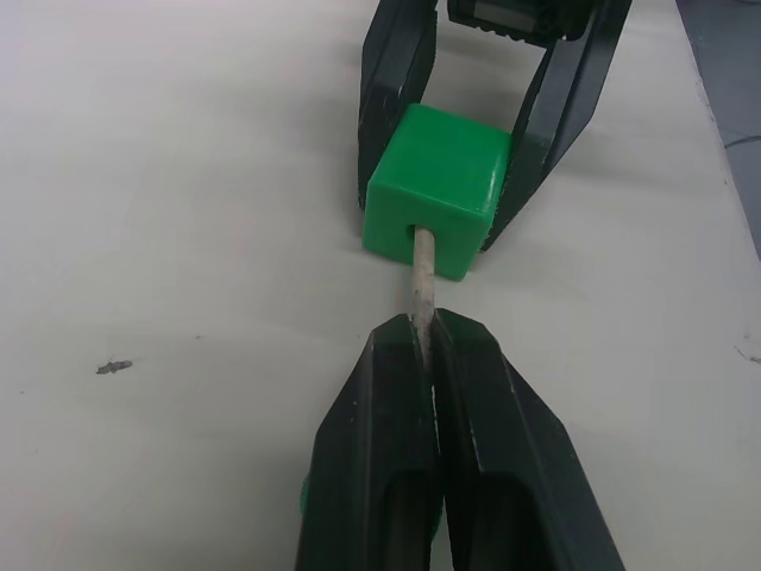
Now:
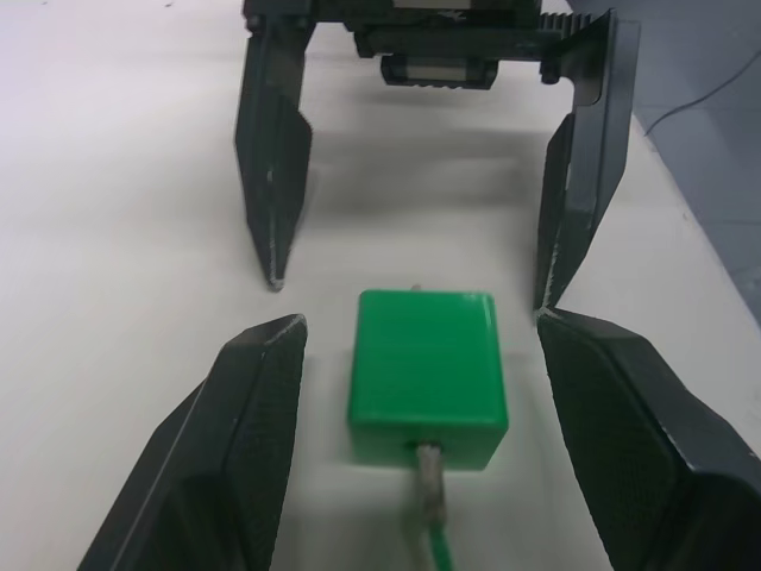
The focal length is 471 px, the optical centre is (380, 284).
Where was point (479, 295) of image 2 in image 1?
moved
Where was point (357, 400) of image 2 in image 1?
moved
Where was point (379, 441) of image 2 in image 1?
moved
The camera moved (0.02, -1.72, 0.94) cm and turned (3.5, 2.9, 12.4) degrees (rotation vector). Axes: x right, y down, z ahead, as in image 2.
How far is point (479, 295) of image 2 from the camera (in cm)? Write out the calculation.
Match in image 1: it moved, so can't triangulate
Depth ≈ 9.6 cm
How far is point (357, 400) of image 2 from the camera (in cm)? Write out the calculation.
Match in image 1: it moved, so can't triangulate
Depth ≈ 8.3 cm
